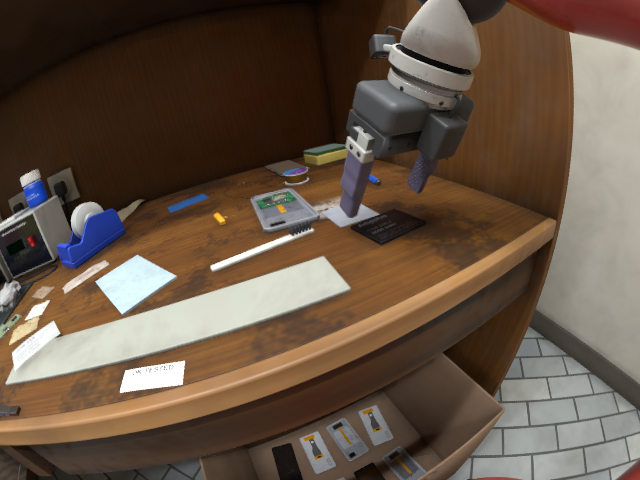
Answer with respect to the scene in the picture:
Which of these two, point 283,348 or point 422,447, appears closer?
point 283,348

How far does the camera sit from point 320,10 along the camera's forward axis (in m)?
0.583

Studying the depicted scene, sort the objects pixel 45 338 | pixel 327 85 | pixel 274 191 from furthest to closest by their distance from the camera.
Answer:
pixel 327 85, pixel 274 191, pixel 45 338

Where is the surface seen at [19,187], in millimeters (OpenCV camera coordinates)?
(-806, -141, 451)

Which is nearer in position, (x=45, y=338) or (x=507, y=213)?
(x=45, y=338)

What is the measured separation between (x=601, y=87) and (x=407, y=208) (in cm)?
79.2

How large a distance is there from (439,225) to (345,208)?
0.371 ft

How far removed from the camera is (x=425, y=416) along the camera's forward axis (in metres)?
0.629

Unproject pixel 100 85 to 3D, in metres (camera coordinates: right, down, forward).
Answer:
(-0.531, -0.374, 0.475)

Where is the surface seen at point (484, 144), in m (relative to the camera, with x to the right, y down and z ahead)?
(0.233, -0.135, 0.342)

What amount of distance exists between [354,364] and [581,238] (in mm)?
951

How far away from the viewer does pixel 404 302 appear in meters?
0.204

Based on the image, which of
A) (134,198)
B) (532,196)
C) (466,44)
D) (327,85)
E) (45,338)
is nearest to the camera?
(466,44)

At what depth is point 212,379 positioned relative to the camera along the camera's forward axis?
0.162 metres

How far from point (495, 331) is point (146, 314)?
0.513 m

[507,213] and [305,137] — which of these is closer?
[507,213]

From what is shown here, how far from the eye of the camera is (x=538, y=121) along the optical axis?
0.250 m

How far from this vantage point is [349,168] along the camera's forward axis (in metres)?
0.244

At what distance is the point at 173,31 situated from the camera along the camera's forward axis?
1.633ft

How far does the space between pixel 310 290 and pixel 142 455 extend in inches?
9.23

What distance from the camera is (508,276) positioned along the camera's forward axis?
290mm

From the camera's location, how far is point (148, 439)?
17.4cm

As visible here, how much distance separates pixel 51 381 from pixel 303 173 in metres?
0.491
